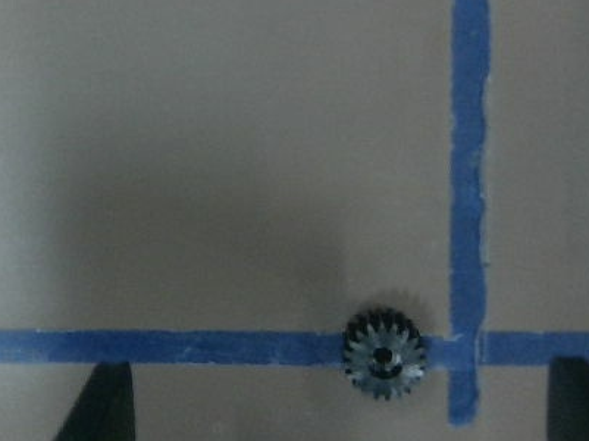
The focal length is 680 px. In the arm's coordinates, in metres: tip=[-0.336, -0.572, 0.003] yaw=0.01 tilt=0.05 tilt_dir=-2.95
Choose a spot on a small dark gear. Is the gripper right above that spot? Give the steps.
Small dark gear: at (385, 353)
Where the gripper would land: (334, 340)
Error right in the image ≈ 0.013 m
Error up in the image ≈ -0.003 m
Image right, in the arm's axes = (cos(yaw), sin(yaw)) = (cos(0.01), sin(0.01)) = (1.000, 0.010)
Image up, in the arm's axes = (-sin(yaw), cos(yaw)) = (-0.010, 1.000)
Move = error right × image right + error up × image up = 0.013 × (1.000, 0.010) + (-0.003) × (-0.010, 1.000) = (0.013, -0.003) m
Goal = tip + move = (-0.336, -0.572) + (0.013, -0.003) = (-0.323, -0.575) m
Distance to move = √(0.013² + (-0.003)²) = 0.013 m
Lined up (within 0.02 m)? 0.013 < 0.02, so yes
